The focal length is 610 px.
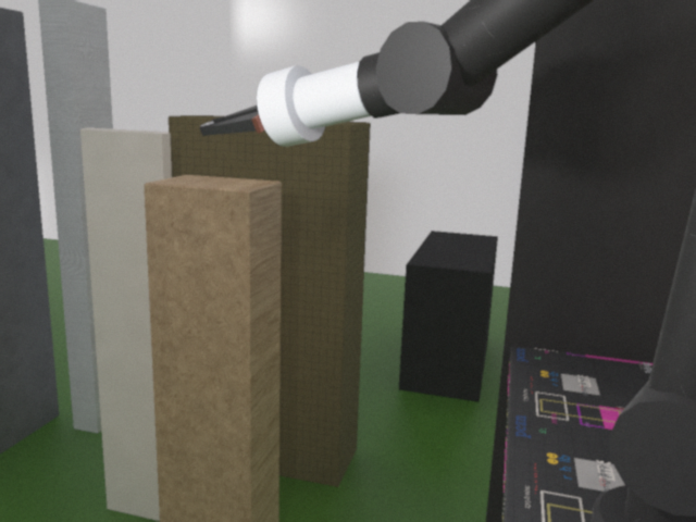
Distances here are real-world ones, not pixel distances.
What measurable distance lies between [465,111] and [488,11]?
120 millimetres

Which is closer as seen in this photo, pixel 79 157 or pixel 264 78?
pixel 264 78

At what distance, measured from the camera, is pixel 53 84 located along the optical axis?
2.038m

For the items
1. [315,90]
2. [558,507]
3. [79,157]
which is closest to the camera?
[558,507]

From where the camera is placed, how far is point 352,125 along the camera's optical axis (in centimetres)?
178.4

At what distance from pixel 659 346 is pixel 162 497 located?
1.453 metres

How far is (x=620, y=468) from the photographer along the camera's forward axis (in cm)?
42.8

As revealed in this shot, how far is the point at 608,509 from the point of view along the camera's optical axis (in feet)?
1.539

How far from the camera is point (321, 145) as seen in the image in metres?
1.803

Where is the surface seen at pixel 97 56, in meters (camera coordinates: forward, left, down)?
(2.124, 0.869, -0.711)

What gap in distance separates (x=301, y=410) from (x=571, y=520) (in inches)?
62.24

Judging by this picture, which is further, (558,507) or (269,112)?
(269,112)

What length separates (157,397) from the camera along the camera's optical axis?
1.510 meters

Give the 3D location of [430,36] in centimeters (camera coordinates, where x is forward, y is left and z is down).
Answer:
(52.5, -7.0, -19.3)

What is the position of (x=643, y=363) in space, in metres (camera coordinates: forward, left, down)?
(0.836, -0.403, 0.140)

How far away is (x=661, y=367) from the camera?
1.379 ft

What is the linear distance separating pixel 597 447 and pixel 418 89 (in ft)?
1.309

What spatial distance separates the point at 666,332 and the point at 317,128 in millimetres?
400

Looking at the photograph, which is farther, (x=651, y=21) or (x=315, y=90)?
(x=651, y=21)

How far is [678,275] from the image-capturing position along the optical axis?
41.0cm

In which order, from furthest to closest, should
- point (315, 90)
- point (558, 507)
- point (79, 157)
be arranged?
point (79, 157)
point (315, 90)
point (558, 507)

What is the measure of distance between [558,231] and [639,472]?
1.508 ft

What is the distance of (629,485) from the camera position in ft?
1.397
